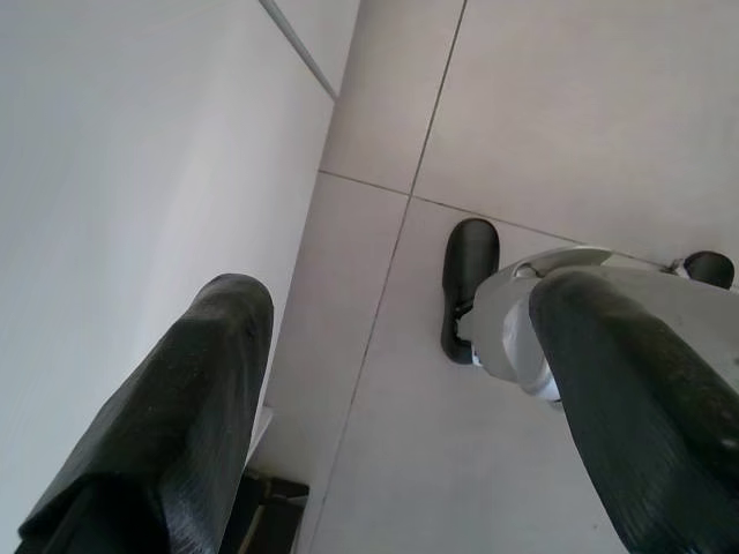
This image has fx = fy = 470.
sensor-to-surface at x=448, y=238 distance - 633 mm
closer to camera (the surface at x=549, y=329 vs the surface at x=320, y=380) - the surface at x=549, y=329
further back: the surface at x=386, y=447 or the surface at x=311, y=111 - the surface at x=386, y=447
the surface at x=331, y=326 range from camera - 655 mm
